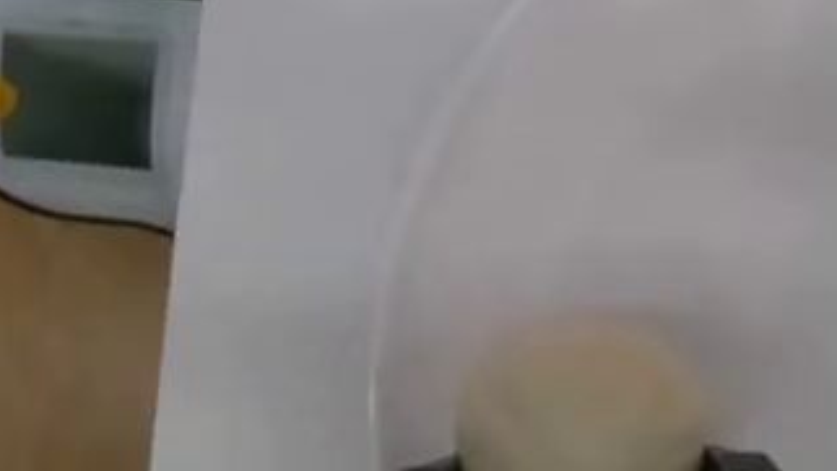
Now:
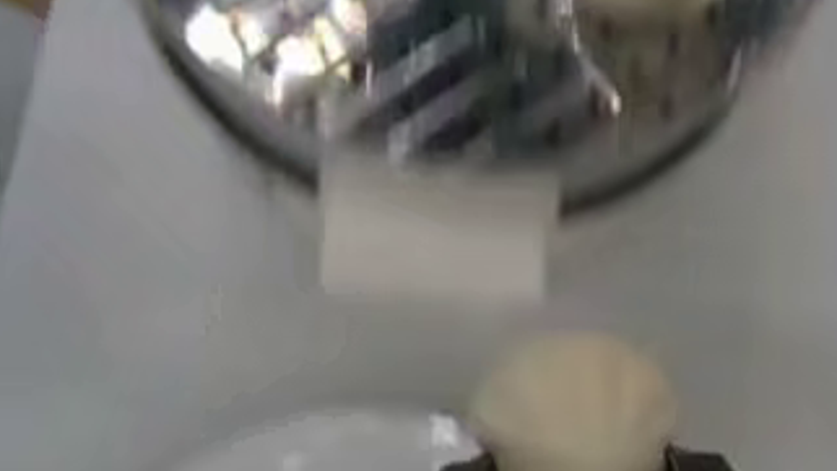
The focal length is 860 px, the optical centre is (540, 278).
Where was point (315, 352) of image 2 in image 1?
out of view
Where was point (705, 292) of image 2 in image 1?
out of view
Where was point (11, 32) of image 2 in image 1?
out of view
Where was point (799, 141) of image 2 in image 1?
out of view
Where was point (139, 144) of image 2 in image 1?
out of view
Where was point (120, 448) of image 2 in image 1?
out of view
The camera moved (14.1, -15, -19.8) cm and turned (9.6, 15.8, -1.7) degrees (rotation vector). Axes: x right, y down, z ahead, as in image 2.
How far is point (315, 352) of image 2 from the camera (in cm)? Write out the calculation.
Same point in image 1: out of view, so can't triangulate
Depth ≈ 48.5 cm
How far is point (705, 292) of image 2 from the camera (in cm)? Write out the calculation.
Same point in image 1: out of view, so can't triangulate
Depth ≈ 53.8 cm
